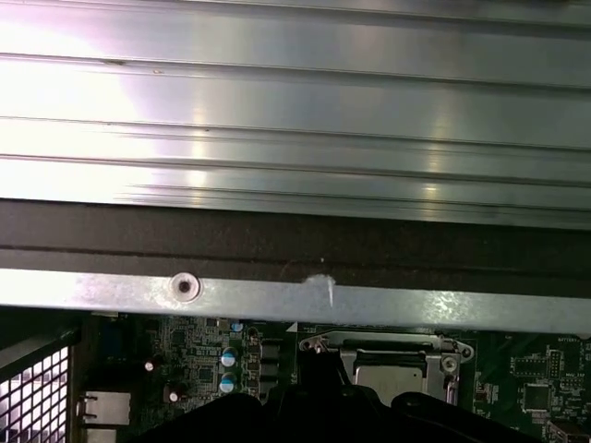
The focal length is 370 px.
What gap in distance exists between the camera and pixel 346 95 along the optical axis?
233mm

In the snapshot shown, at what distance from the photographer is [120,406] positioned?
0.18 meters

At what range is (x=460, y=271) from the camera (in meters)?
0.06

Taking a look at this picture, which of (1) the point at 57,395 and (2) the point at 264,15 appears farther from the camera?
(2) the point at 264,15

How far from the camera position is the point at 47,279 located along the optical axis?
0.203 feet

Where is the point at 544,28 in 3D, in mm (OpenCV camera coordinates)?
(158, -126, 229)

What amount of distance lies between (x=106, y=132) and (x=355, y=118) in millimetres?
163

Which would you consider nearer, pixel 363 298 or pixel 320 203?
pixel 363 298

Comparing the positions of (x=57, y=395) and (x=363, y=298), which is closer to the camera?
(x=363, y=298)

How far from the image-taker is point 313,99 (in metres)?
0.23

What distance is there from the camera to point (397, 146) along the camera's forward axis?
9.57 inches

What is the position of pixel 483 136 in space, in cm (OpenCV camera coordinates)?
(12.4, -6.0, 23.9)

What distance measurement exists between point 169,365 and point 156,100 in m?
0.16

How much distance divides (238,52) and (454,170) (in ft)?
0.53

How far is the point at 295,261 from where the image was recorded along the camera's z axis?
2.46 inches

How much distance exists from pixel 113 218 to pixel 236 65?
19.1 centimetres

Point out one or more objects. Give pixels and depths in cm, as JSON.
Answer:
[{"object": "cpu cover", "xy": [370, 343], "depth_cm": 21.2}]

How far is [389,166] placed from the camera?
24.5cm
